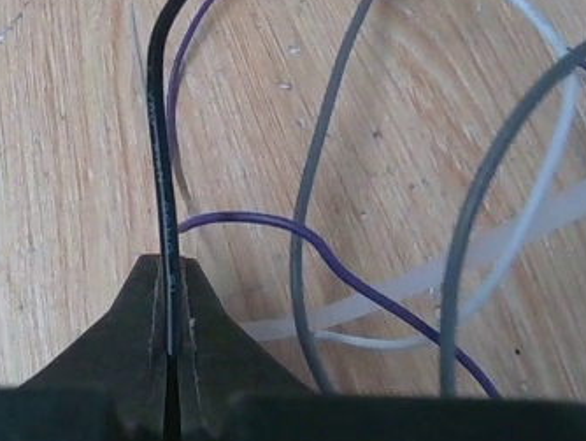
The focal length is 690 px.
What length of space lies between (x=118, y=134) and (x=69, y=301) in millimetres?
45

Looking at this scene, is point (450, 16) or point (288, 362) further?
point (450, 16)

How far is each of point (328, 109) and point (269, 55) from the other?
2.2 centimetres

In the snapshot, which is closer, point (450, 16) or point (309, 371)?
point (309, 371)

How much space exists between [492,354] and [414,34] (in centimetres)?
8.5

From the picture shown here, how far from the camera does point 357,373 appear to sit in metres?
0.164

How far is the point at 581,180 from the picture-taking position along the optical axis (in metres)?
0.182

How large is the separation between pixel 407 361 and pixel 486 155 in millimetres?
56

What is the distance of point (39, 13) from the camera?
183 mm

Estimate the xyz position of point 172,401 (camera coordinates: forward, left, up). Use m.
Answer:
(0.076, 0.013, -0.020)

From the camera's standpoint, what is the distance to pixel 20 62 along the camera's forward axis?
0.586 feet

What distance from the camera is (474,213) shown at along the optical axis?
0.175m

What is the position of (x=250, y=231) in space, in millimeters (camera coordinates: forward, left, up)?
(171, 11, -2)

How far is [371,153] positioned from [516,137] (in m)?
0.037

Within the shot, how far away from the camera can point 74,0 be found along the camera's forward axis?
18.5 centimetres

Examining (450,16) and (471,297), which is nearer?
(471,297)

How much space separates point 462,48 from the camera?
0.624 ft

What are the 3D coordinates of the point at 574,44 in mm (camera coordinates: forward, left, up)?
(193, -74, 47)

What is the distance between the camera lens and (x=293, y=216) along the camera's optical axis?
17.3 cm

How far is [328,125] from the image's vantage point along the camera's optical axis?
181mm

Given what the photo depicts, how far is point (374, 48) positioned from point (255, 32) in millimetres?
32
